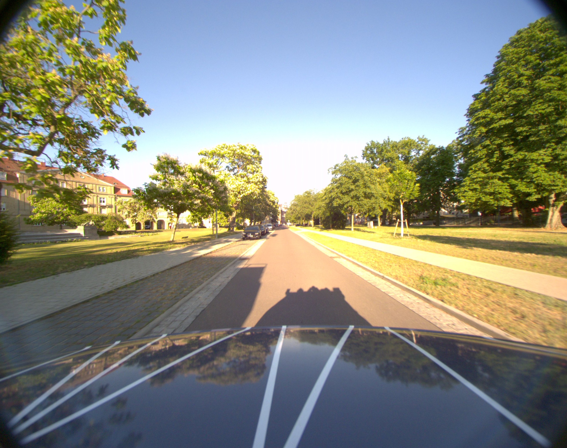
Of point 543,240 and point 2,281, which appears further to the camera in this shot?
point 543,240

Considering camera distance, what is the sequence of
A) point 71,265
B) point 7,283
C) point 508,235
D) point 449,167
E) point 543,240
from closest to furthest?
point 7,283, point 71,265, point 543,240, point 508,235, point 449,167

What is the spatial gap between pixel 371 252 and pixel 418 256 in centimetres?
199

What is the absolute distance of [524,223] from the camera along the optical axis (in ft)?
81.7

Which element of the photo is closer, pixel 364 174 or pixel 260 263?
pixel 260 263

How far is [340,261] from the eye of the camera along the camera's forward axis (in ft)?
28.6

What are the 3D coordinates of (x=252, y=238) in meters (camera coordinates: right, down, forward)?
(-3.21, 1.20, 19.59)

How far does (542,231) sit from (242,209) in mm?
41967

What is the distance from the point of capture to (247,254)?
11602 mm

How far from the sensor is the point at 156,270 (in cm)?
724

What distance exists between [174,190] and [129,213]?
72.4 m

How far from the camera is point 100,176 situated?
8062 mm

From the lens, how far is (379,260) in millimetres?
8125

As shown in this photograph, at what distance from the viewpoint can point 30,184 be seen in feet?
16.3

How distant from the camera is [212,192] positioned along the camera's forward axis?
42.2 feet

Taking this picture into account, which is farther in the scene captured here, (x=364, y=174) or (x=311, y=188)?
(x=311, y=188)

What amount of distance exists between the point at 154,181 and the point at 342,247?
14.1 meters

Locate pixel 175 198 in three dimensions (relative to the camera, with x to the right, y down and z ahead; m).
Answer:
(-7.45, -1.86, 13.61)

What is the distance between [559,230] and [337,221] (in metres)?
23.4

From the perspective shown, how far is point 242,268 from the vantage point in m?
7.90

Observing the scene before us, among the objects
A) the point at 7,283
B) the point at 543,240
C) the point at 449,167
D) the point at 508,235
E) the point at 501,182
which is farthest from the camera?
the point at 449,167

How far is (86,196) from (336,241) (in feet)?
46.6

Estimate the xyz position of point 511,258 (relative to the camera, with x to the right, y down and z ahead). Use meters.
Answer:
(7.61, 1.09, 6.66)
